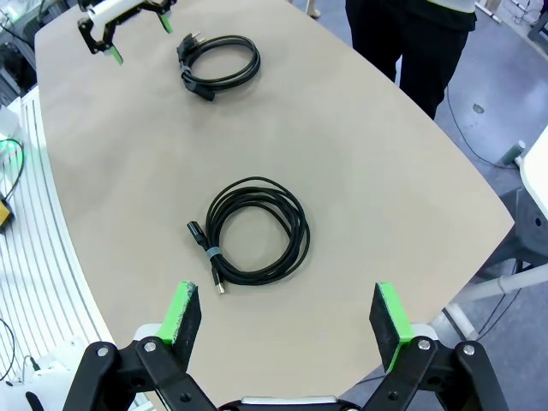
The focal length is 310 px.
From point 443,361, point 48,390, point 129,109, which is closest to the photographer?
point 443,361

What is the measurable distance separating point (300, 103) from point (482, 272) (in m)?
1.205

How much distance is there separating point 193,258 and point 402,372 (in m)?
0.352

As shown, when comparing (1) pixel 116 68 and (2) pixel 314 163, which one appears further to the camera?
(1) pixel 116 68

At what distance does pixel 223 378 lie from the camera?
0.343 metres

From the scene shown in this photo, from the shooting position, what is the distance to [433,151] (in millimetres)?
444

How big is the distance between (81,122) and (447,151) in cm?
65.3

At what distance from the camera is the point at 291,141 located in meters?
0.454

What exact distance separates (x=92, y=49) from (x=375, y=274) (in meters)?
0.512

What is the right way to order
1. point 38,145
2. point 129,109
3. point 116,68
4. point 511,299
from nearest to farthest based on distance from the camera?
1. point 129,109
2. point 116,68
3. point 38,145
4. point 511,299

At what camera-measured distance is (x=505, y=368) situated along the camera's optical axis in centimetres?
105.2

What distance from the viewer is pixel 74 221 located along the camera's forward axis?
422mm

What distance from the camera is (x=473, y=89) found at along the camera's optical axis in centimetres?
159.9

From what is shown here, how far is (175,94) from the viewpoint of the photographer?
49.6 centimetres

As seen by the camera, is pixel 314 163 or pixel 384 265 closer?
pixel 384 265

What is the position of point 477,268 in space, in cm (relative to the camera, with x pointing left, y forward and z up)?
(-29.3, 37.9, -8.0)

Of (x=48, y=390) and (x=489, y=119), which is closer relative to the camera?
(x=48, y=390)

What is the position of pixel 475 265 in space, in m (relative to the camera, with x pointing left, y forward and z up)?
(-0.291, 0.381, -0.075)

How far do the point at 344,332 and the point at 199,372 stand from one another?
0.189m

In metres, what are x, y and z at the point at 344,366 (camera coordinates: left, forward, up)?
(-0.085, 0.345, -0.188)

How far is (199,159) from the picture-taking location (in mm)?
449

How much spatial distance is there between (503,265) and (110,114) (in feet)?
5.206

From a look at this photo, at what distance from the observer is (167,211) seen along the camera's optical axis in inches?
16.60
